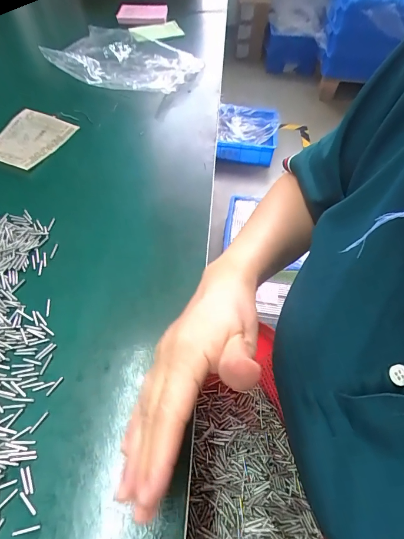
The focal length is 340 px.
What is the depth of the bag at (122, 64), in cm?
57.8
